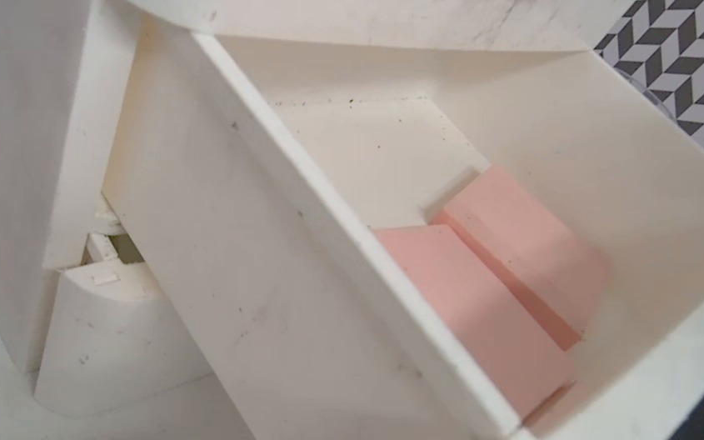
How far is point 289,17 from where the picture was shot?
144 millimetres

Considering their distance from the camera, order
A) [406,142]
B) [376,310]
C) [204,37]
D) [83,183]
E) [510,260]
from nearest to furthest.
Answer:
1. [376,310]
2. [204,37]
3. [83,183]
4. [510,260]
5. [406,142]

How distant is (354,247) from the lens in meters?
0.104

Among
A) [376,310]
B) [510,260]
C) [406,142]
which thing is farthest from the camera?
[406,142]

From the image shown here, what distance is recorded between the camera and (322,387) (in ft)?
0.379

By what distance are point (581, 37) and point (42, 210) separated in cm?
23.9

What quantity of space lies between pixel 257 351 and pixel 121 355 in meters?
0.087

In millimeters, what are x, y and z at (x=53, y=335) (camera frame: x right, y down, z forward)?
(-104, 37, 176)

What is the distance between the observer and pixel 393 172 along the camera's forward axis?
0.933 feet

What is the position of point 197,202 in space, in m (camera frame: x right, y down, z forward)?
(-0.036, -0.004, 0.130)

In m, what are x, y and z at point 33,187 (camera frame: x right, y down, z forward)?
(-0.094, -0.010, 0.153)

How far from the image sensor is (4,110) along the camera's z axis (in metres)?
0.156

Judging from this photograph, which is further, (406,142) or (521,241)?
(406,142)

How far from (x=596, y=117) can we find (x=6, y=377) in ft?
0.949

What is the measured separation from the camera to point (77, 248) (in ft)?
0.541

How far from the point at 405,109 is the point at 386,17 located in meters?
0.159

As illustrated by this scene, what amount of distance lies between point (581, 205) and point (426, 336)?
0.236 m

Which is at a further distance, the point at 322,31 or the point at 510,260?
the point at 510,260

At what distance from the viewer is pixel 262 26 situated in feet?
0.456

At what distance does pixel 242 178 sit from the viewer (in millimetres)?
120

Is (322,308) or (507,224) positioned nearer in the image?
(322,308)

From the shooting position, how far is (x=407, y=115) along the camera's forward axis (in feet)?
1.069

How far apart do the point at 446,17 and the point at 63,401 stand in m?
0.184
